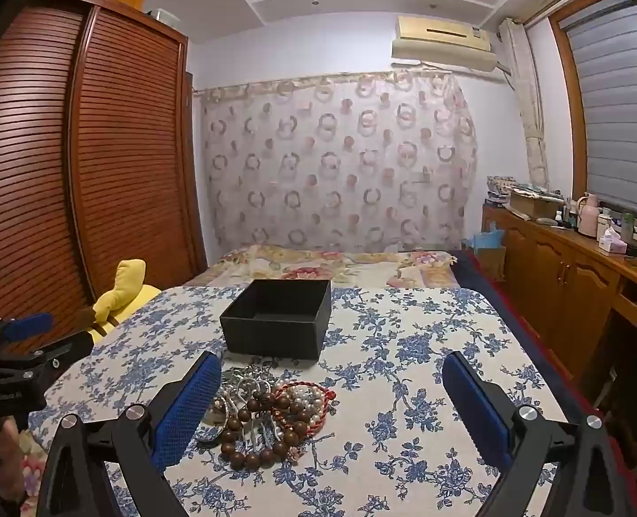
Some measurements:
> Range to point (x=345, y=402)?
That's 0.8 ft.
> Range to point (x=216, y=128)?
That's 7.0 ft.
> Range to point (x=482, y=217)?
That's 6.7 ft.
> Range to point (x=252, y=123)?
That's 6.9 ft.
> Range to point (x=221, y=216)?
That's 7.9 ft.
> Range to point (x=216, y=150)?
That's 7.2 ft.
